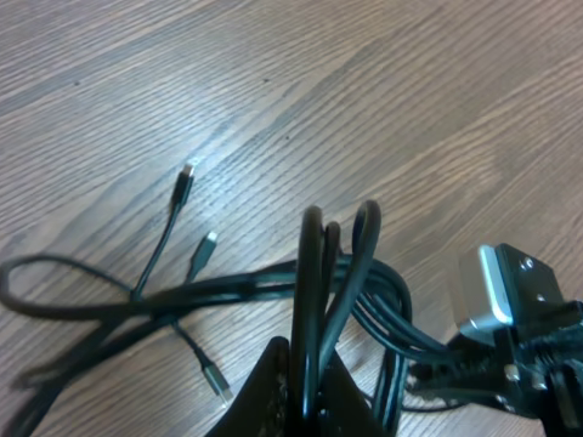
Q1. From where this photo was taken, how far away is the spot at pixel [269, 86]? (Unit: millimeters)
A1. Somewhere near 357 millimeters.

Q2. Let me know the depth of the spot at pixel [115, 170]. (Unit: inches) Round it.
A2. Maybe 13 inches.

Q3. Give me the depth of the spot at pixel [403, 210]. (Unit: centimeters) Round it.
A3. That's 39 centimeters.

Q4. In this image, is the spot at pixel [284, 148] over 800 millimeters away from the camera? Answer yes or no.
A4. No.

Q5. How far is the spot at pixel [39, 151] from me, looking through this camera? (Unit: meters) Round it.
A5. It's about 0.31 meters away.

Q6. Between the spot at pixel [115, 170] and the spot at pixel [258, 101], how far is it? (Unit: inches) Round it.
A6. Just about 5 inches.

